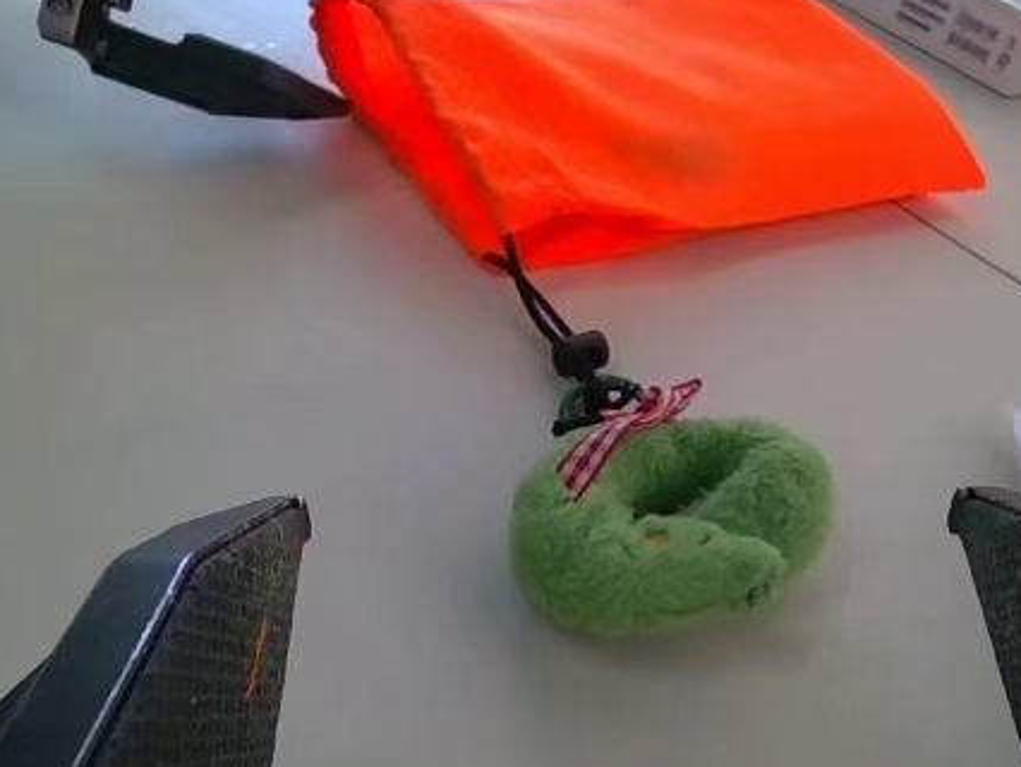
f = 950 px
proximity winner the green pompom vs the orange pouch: the green pompom
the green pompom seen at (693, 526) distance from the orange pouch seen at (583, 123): 6 inches
